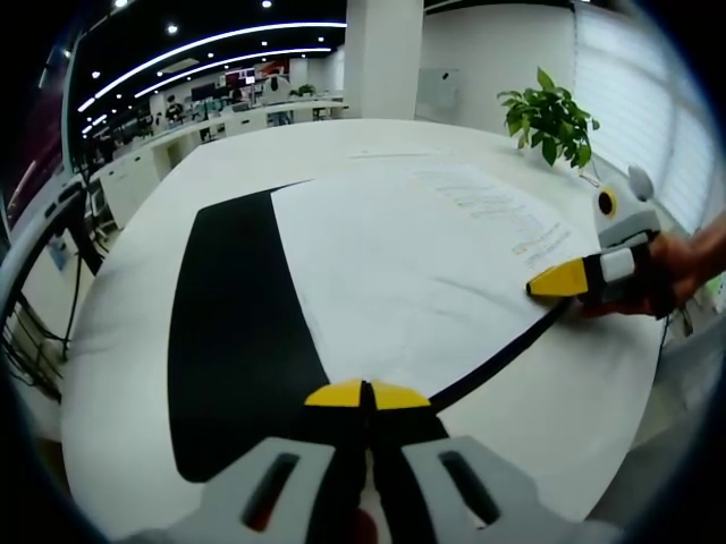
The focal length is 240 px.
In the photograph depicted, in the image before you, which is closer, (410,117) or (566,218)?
(566,218)

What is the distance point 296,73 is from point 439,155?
24.023ft

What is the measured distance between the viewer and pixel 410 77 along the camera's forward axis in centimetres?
215.2

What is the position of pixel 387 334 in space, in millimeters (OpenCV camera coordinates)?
(13, 39, 145)

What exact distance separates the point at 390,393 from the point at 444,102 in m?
3.50

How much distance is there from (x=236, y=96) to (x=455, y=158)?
4310mm

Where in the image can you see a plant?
(553,119)

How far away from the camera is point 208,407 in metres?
0.10

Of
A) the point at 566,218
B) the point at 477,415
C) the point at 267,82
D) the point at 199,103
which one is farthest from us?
the point at 199,103

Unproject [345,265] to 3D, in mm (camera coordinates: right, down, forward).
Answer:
(-16, -5, 191)

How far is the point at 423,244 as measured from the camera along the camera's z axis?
21.2 centimetres

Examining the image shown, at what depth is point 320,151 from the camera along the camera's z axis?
1.493 ft

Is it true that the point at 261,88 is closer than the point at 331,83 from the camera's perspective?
Yes

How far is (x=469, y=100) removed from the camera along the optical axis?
2.15 m

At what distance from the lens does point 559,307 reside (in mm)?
166

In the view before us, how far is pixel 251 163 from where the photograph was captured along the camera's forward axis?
1.347 feet

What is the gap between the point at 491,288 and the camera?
0.562 ft

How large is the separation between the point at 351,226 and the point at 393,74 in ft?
9.56
